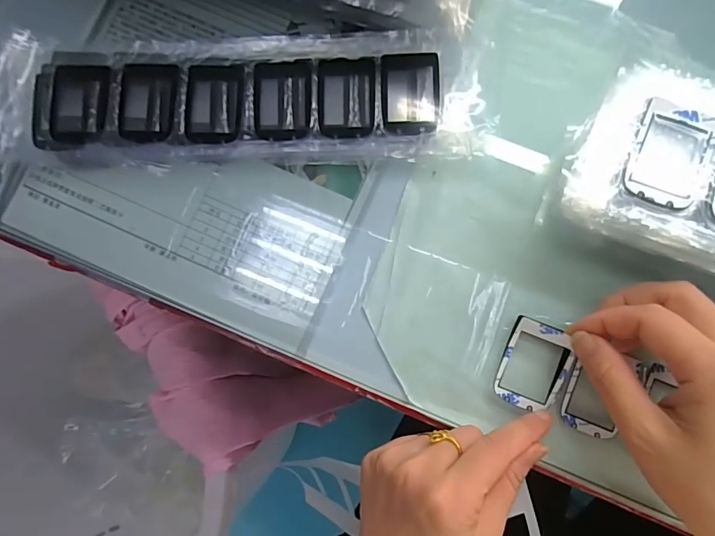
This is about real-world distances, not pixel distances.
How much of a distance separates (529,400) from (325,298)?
137 millimetres

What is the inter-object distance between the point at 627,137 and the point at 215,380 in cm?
41.8

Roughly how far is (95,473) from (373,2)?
0.873m

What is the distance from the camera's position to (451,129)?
28.0 centimetres

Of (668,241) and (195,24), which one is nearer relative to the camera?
(668,241)

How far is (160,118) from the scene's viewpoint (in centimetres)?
30.1

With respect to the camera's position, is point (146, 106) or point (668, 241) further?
point (146, 106)

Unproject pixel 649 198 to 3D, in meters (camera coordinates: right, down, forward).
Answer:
(0.142, -0.033, 0.204)

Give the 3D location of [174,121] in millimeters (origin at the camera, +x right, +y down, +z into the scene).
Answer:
(-114, -91, 300)

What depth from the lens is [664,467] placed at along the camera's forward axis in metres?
0.175

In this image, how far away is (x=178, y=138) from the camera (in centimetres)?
29.6

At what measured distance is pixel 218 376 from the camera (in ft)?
1.539

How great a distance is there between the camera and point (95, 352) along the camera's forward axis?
78.5 centimetres

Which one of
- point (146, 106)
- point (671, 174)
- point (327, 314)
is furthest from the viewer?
point (146, 106)

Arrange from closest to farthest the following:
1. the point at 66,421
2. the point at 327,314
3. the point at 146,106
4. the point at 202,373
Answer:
1. the point at 327,314
2. the point at 146,106
3. the point at 202,373
4. the point at 66,421

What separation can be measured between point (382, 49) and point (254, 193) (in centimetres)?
12.3

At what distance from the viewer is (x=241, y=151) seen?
0.292 metres

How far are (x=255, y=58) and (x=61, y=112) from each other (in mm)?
129

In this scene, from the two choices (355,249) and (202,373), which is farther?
(202,373)

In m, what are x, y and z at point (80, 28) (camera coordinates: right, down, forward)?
(-0.186, -0.161, 0.334)

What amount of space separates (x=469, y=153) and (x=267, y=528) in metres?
1.032

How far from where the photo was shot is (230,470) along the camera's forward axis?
17.65 inches

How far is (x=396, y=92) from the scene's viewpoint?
0.286 meters
